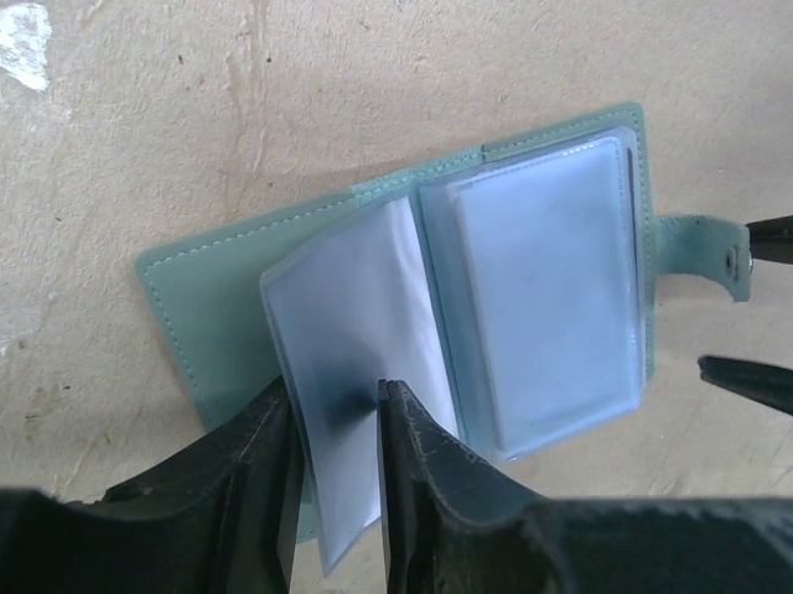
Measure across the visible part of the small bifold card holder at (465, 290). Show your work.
True span ≈ 10.1 cm
Edge pixels: (393, 173), (540, 447)
Span in pixels = √((540 - 393)² + (447 - 173)²) = 311 px
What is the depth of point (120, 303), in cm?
13.9
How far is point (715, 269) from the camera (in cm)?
17.6
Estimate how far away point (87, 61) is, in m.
0.122
